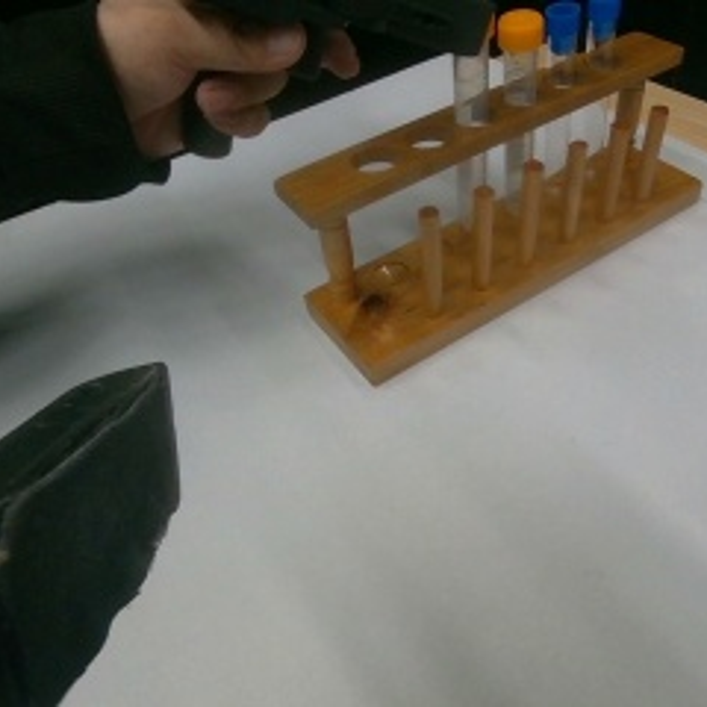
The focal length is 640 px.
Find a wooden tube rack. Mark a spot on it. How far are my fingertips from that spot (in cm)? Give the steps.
Where the fingertips would meet: pixel (468, 389), depth: about 11.2 cm
Wooden tube rack: pixel (399, 304), depth: about 32.8 cm
Forward = object depth - fingertip depth = 32.8 - 11.2 = 21.6 cm
Right of the fingertips: about -1.8 cm
Down from the fingertips: about -3.1 cm
Total distance = sqrt(forward^2 + right^2 + down^2) = sqrt(21.6^2 + (-1.8)^2 + (-3.1)^2) = 21.9 cm
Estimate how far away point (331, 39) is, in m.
0.28
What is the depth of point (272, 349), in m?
0.33
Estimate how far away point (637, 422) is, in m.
0.28
